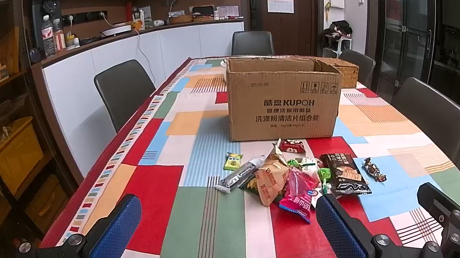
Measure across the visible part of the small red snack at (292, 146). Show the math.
Real size ≈ 4.7 cm
Endpoints: (280, 145), (304, 147)
Apparent size = sqrt((304 - 280)^2 + (147 - 145)^2) = 24 px
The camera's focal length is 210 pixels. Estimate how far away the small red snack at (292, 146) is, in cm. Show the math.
Distance from the camera = focal length * real size / apparent size = 210 * 4.7 / 24 = 41.1 cm
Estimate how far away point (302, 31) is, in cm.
228.4
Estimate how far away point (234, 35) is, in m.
1.771
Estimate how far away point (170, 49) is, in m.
2.026
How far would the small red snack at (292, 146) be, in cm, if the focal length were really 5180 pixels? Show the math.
Distance from the camera = focal length * real size / apparent size = 5180 * 4.7 / 24 = 1014.4 cm
